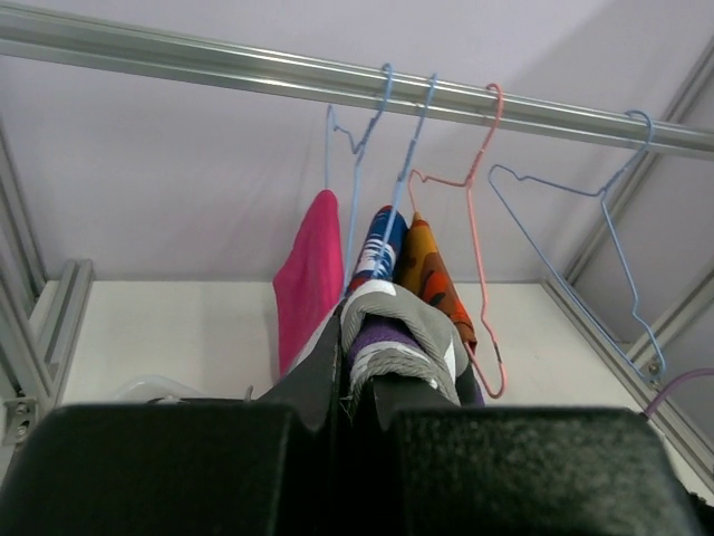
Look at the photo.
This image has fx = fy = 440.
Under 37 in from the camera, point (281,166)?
Yes
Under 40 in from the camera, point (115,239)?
Yes
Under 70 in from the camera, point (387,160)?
Yes
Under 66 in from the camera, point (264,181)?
Yes
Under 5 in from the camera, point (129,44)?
No
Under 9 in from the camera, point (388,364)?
Yes
